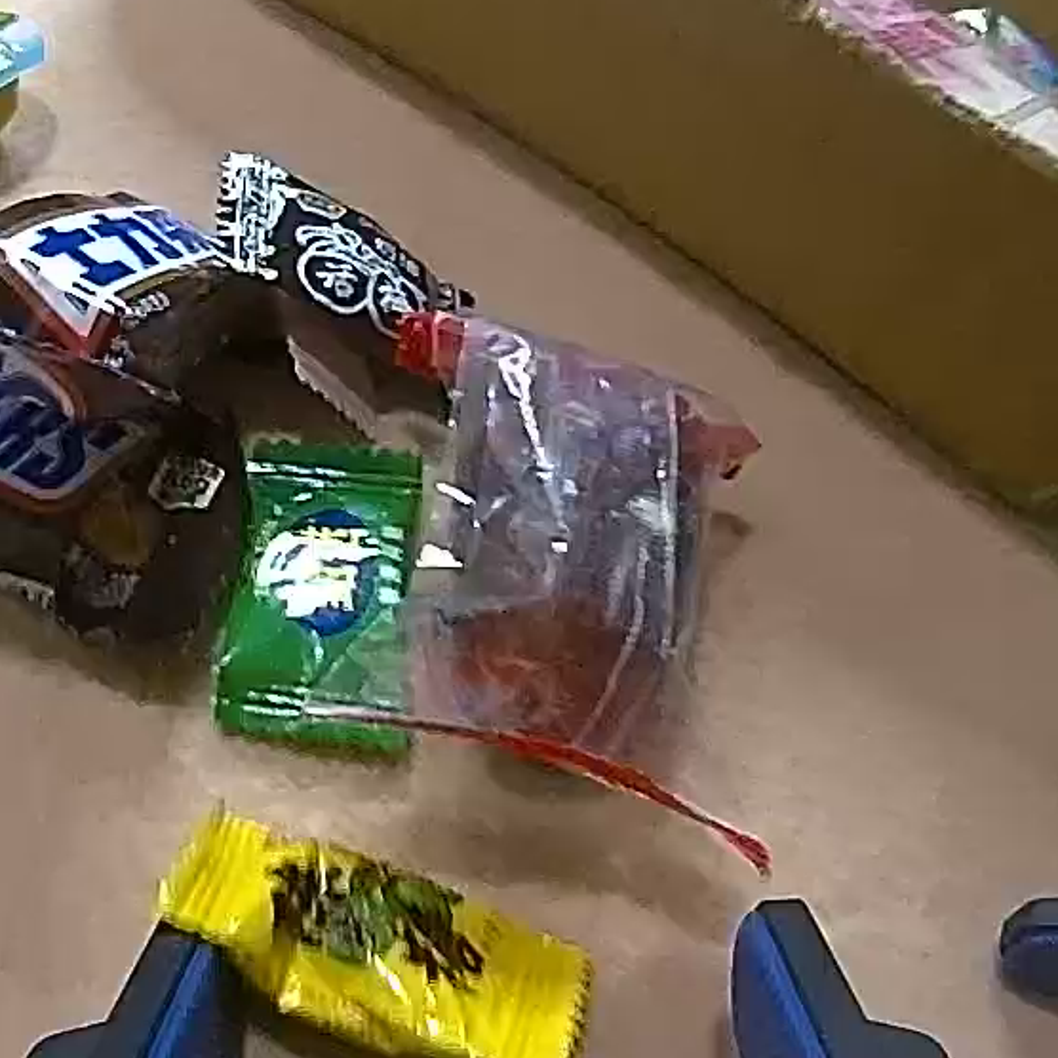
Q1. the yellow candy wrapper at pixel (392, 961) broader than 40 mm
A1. no

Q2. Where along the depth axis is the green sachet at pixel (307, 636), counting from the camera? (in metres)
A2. 0.147 m

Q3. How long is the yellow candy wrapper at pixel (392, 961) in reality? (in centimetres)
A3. 4.8 cm

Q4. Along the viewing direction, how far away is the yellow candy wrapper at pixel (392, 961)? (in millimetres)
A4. 121 mm

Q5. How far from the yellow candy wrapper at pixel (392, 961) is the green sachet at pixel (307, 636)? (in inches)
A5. 1.8 in

